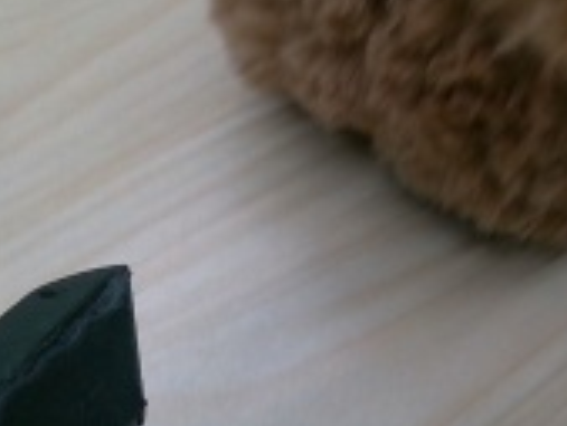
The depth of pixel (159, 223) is 175 mm.
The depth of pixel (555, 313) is 153 mm.
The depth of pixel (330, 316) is 158 mm.
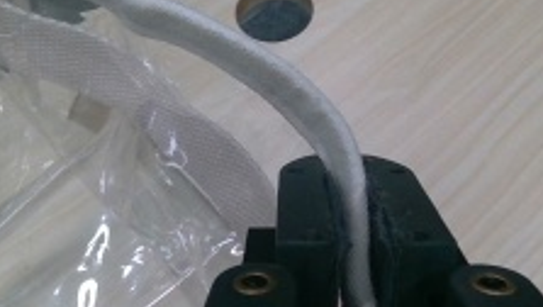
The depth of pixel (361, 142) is 296 mm.
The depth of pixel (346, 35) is 328 mm.
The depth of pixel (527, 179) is 277 mm.
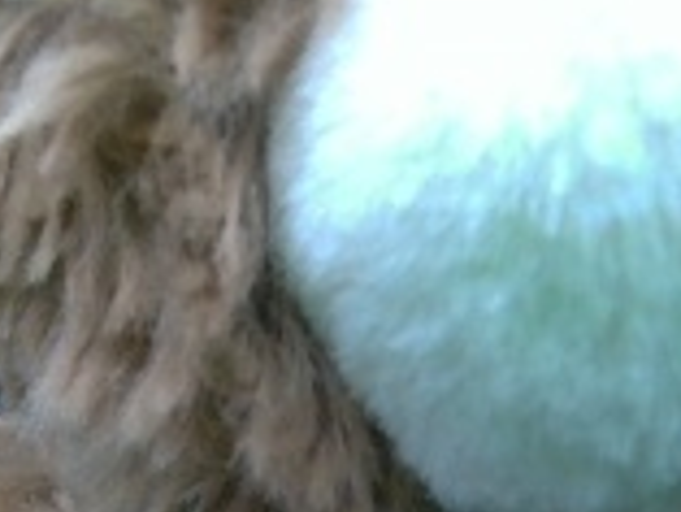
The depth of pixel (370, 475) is 65 mm.
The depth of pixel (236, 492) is 67 mm.
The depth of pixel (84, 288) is 64 mm.
